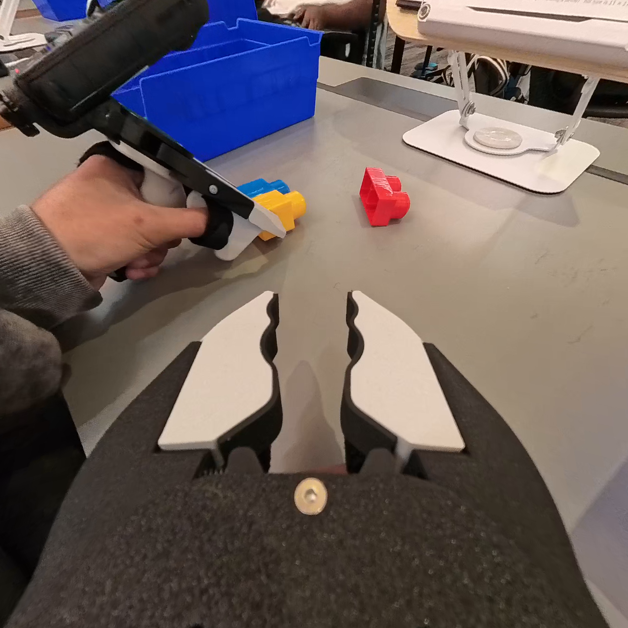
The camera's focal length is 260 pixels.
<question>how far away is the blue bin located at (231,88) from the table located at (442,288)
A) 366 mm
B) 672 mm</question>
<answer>A</answer>
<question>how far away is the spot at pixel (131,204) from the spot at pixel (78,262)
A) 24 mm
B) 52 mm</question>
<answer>B</answer>
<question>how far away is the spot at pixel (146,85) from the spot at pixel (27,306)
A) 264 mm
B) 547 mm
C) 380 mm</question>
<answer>A</answer>
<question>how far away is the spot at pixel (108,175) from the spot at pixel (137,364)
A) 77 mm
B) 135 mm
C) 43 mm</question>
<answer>B</answer>
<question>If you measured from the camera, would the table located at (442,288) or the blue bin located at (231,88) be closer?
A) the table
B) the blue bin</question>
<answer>A</answer>
